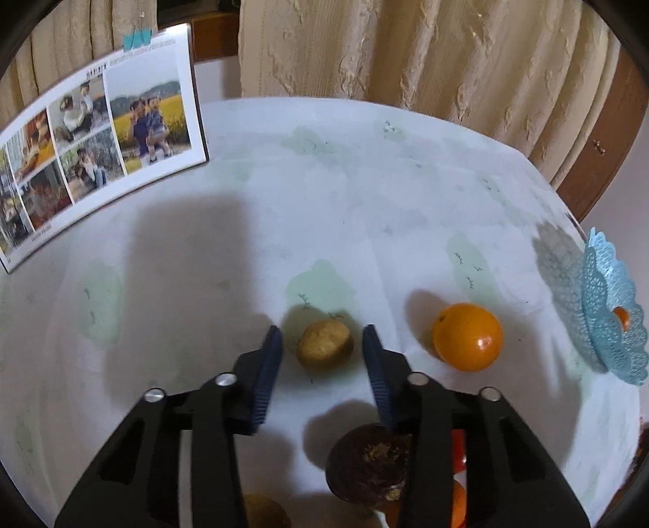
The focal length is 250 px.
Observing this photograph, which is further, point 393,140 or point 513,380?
point 393,140

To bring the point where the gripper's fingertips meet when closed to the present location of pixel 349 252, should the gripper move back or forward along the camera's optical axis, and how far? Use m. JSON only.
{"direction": "forward", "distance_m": 0.032}

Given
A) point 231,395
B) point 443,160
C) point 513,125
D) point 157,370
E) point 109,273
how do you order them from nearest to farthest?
point 231,395 < point 157,370 < point 109,273 < point 443,160 < point 513,125

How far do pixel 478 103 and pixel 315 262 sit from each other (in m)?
0.754

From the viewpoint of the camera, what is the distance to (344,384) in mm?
117

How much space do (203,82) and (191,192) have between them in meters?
0.454

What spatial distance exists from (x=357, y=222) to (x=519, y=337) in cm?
15.4

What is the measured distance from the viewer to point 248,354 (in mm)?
93

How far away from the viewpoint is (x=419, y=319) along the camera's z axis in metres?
0.141

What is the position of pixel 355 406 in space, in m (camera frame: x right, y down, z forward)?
(0.017, 0.070, 0.110)

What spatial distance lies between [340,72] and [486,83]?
1.548ft

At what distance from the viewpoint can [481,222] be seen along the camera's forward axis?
0.663ft

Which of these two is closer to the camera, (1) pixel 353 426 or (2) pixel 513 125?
(1) pixel 353 426

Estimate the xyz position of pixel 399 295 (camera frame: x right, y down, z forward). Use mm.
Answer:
(48, 17, 149)

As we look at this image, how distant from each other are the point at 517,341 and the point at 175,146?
325 millimetres

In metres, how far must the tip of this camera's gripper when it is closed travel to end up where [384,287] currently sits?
0.049

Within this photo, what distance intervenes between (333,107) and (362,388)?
0.977 feet

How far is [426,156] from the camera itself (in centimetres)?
25.4

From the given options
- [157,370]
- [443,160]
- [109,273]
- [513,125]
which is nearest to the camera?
[157,370]

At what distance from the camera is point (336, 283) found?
0.149 metres

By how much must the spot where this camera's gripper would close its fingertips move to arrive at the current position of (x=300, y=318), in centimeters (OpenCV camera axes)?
(-1.2, -0.7, 0.4)

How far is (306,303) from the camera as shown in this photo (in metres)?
0.139

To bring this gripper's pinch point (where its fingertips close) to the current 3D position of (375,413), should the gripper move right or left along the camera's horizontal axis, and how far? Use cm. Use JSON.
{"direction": "right", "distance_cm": 2.7}

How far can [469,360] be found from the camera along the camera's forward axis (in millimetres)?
107

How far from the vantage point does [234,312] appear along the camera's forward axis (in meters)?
0.131

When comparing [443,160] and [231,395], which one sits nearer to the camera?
[231,395]

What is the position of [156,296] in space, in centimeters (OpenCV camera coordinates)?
(-10.2, 1.8, 12.8)
